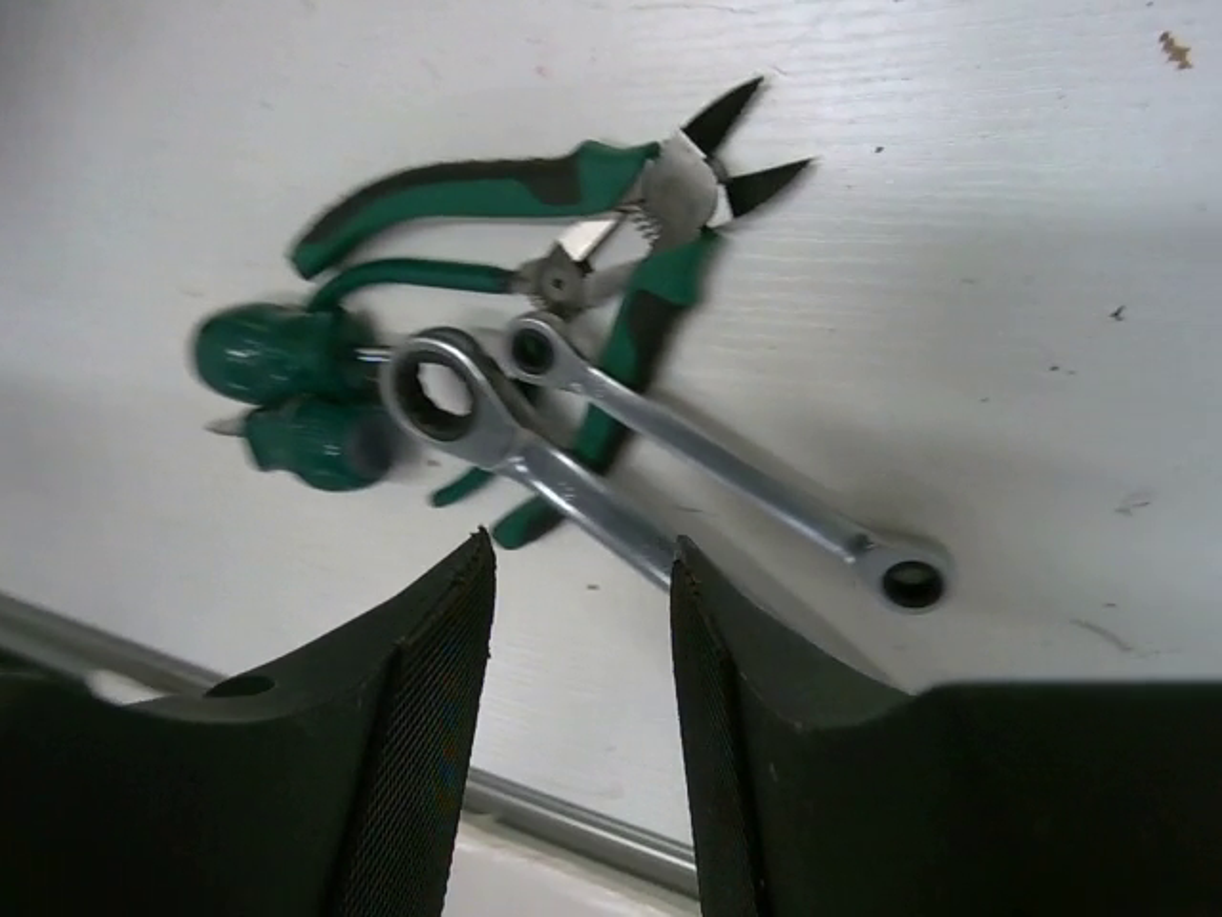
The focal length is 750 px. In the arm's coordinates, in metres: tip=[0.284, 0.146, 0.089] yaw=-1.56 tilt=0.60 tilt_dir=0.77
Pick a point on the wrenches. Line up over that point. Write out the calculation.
Wrenches: pixel (726, 469)
Spot straight below the gripper: (704, 422)
Gap right in the picture ~ 0.008 m
Gap up in the picture ~ -0.012 m
Picture right, in the arm's axes = (cos(yaw), sin(yaw)) = (cos(-1.56), sin(-1.56)) = (0.011, -1.000)
Picture up, in the arm's axes = (-sin(yaw), cos(yaw)) = (1.000, 0.011)
Move = gap right * picture right + gap up * picture up = 0.008 * (0.011, -1.000) + (-0.012) * (1.000, 0.011) = (-0.012, -0.008) m
Goal = tip + move = (0.284, 0.146) + (-0.012, -0.008) = (0.272, 0.138) m
Distance to move = sqrt((-0.012)**2 + (-0.008)**2) = 0.014 m
Already lined up (within 0.02 m)? 0.014 < 0.02, so yes
